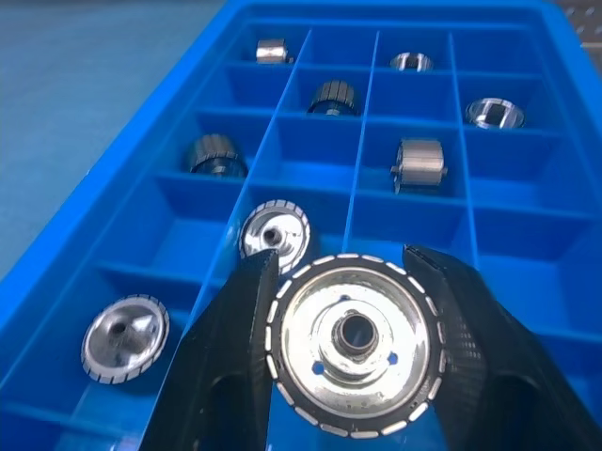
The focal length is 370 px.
[INFO] pixel <203, 101> camera depth: 0.226m.
[INFO] pixel <484, 304> camera depth: 0.072m.
[INFO] pixel <67, 285> camera depth: 0.144m.
[INFO] pixel <118, 385> camera depth: 0.152m.
[INFO] pixel <403, 53> camera depth: 0.264m.
[INFO] pixel <312, 154> camera depth: 0.222m.
[INFO] pixel <366, 394> depth value: 0.078m.
